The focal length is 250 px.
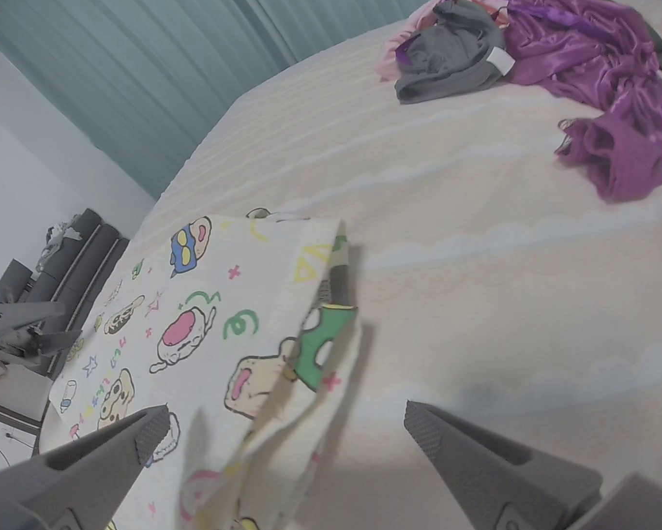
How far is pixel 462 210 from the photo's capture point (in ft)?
0.47

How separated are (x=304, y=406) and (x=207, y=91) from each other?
180.2 cm

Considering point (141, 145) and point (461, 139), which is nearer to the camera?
point (461, 139)

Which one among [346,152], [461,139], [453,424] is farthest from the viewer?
[346,152]

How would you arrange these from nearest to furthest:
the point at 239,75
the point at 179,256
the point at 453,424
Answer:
the point at 453,424 → the point at 179,256 → the point at 239,75

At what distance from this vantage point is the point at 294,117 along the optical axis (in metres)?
0.39

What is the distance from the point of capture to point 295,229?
0.406 ft

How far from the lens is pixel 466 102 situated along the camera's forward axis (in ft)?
0.70

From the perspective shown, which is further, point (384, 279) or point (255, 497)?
point (384, 279)

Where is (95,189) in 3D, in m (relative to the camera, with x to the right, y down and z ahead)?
(-1.724, -0.625, 1.326)

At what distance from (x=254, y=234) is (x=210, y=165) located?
0.42 meters

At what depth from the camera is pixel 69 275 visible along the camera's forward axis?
1063 millimetres

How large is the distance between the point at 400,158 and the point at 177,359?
0.21 metres

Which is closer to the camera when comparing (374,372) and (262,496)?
(262,496)

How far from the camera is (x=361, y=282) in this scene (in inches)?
5.48

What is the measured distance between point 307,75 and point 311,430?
2.569ft

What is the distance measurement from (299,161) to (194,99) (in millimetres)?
1622

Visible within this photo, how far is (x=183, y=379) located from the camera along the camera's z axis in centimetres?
10.0

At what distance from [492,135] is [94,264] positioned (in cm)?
204.1

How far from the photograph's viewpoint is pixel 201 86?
4.064 ft

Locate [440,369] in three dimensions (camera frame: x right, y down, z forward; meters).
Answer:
(0.046, 0.041, 0.096)

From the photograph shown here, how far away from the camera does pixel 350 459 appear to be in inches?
3.33

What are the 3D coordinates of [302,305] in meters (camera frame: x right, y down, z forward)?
(-0.011, 0.016, 0.097)
